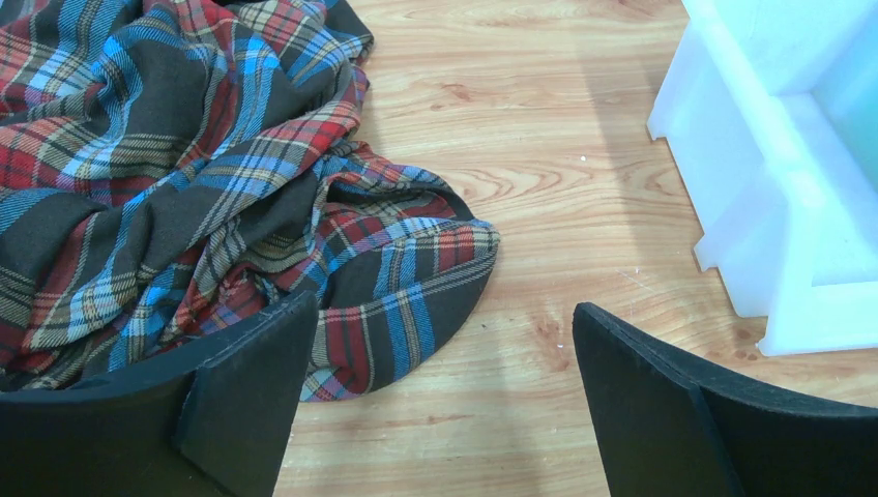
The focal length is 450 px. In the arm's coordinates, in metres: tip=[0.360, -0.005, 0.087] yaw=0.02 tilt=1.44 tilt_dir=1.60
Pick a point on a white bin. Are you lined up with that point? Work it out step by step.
White bin: at (763, 116)
Spot straight below the gripper: (459, 375)
Gap right in the image ~ 0.125 m
Gap up in the image ~ 0.077 m
Image right, in the arm's axes = (cos(yaw), sin(yaw)) = (cos(0.02), sin(0.02)) = (1.000, 0.020)
Image up, in the arm's axes = (-sin(yaw), cos(yaw)) = (-0.020, 1.000)
Move = gap right * image right + gap up * image up = 0.125 * (1.000, 0.020) + 0.077 * (-0.020, 1.000) = (0.123, 0.080) m
New position = tip + move = (0.360, -0.005) + (0.123, 0.080) = (0.483, 0.075) m
Length of the move = sqrt(0.123**2 + 0.080**2) = 0.147 m
Lined up (within 0.02 m)? 0.147 >= 0.02, so no
